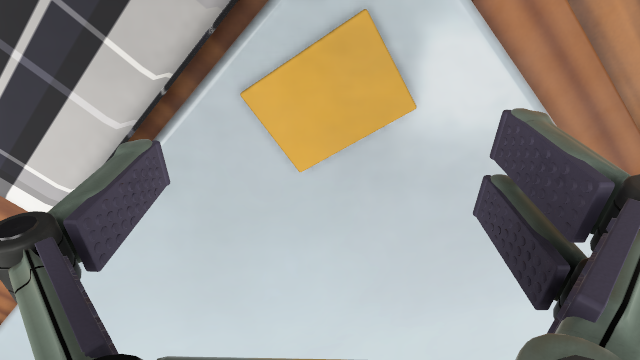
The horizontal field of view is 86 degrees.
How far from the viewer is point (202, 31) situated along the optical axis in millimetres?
168

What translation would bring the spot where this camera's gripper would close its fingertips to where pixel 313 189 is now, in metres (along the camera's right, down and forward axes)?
(-0.006, 0.013, 0.095)

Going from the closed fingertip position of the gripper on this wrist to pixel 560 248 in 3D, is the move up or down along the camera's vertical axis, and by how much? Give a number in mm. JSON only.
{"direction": "down", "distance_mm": 26}

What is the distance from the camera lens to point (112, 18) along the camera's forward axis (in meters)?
0.16

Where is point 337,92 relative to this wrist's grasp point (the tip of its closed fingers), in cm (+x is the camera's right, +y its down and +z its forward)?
(0.8, -4.2, 5.8)

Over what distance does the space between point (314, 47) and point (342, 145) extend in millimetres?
58

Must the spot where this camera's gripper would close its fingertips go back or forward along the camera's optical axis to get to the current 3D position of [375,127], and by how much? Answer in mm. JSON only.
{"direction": "forward", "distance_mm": 69}

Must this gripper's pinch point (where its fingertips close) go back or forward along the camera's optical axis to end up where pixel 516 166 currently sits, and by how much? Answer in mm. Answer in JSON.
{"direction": "back", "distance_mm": 20}

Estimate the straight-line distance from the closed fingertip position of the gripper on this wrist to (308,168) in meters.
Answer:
0.09

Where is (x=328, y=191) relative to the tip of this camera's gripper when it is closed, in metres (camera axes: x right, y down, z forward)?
(0.004, 0.014, 0.096)

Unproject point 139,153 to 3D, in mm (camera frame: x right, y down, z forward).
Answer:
(-61, -9, 116)

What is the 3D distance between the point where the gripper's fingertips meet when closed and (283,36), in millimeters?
84

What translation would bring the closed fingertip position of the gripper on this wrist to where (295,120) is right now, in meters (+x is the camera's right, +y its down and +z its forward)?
(-0.016, -0.028, 0.067)

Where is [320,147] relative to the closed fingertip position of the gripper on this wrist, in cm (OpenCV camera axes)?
(-0.2, -1.3, 7.6)

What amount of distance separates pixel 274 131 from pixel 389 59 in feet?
0.24

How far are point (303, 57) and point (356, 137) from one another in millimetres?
54

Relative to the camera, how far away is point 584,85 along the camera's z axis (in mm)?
195

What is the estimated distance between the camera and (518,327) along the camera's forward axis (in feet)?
0.98

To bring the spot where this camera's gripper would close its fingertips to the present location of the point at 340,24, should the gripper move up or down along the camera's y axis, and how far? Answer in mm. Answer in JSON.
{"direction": "up", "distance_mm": 72}

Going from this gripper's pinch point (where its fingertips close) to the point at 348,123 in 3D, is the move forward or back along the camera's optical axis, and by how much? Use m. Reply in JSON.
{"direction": "forward", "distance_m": 0.068}
